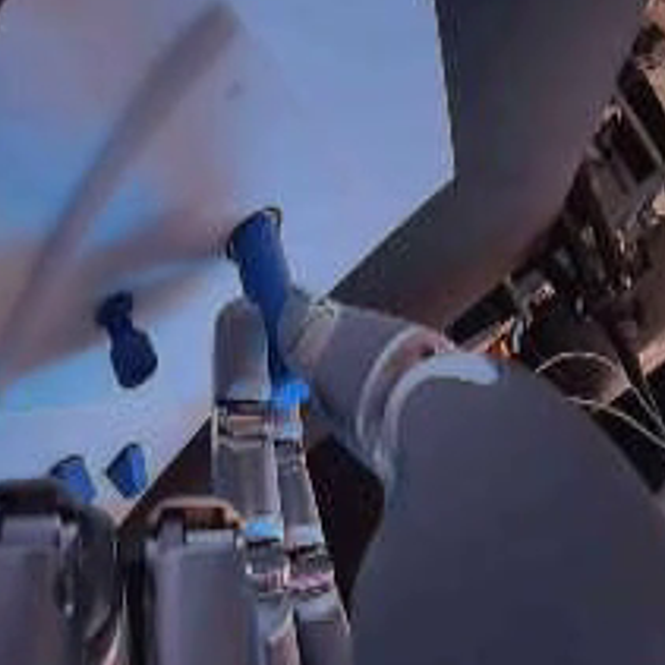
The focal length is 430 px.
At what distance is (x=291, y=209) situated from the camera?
160 mm

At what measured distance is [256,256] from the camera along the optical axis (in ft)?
0.44

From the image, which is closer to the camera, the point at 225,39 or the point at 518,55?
the point at 225,39

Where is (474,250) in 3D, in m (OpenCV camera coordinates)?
(0.132, -0.066, 0.395)

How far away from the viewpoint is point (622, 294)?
517mm

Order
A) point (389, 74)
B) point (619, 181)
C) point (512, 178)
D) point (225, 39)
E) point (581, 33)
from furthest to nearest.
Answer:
1. point (619, 181)
2. point (512, 178)
3. point (581, 33)
4. point (389, 74)
5. point (225, 39)

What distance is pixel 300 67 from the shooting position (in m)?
0.11

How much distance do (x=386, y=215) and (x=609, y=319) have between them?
475 millimetres

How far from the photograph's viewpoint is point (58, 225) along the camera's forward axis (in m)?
0.09

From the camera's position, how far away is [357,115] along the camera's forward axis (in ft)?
0.47

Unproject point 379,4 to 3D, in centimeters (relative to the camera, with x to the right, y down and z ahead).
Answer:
(1.1, -7.5, 11.1)

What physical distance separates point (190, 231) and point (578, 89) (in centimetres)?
24.1

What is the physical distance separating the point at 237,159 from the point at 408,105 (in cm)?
7.0

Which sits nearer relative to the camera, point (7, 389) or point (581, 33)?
point (7, 389)

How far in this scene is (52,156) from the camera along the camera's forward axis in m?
0.08

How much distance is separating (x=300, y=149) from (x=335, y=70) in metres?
0.03

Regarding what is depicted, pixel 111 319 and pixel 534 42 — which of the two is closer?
pixel 111 319

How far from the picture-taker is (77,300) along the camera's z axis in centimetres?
11.3

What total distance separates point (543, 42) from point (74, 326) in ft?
0.68

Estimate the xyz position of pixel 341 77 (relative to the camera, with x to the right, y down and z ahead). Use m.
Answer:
(0.002, -0.063, 0.126)

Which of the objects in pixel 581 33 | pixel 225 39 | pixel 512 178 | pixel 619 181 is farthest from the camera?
pixel 619 181

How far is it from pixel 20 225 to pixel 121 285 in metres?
0.04

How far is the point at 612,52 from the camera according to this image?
0.699 feet
